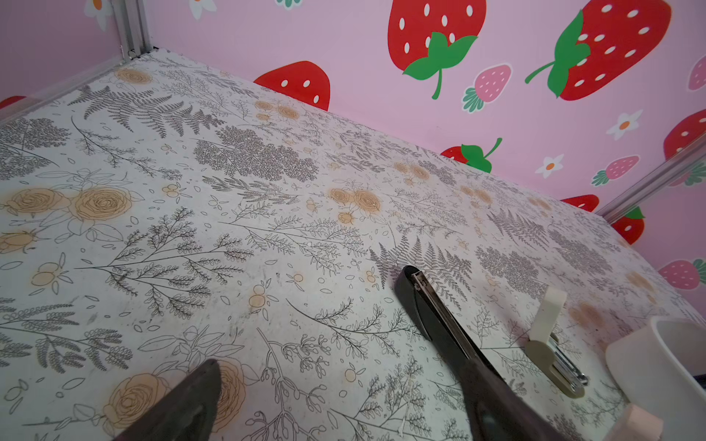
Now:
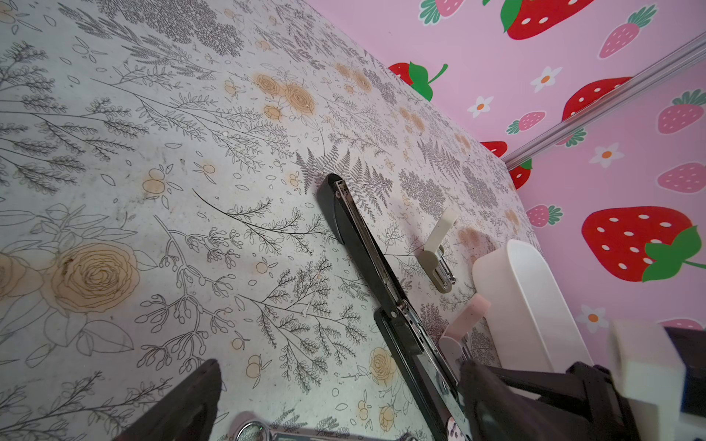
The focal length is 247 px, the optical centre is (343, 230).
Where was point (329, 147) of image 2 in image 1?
[399, 238]
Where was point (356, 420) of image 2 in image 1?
out of view
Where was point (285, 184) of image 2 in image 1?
[363, 281]
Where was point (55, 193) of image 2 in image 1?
[190, 317]
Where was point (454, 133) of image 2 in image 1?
[526, 197]
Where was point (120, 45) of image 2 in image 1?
[236, 193]
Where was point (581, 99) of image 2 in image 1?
[685, 133]
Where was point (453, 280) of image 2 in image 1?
[584, 379]
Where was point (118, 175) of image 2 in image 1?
[232, 295]
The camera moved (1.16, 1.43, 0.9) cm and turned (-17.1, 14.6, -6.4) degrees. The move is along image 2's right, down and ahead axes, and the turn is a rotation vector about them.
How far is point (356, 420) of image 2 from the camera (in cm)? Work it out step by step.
Match in image 1: out of view, so can't triangulate
Depth ≈ 20.0 cm
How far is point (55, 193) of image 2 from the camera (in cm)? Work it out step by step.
Match in image 1: (190, 317)
Lens distortion: small
Without the rotation = (190, 317) rotated by (17.1, -14.6, 6.4) degrees = (90, 226)
Disparity in x = 90 - 55 = 35 px
Pixels from centre = 90 - 343 = -253 px
Depth = (focal length · move right - pixels from centre · move ahead) / disparity = (247 · 1.16 - (-253) · 0.9) / 35 = (286.52 - (-227.7)) / 35 = 514.22 / 35 = 14.7 cm
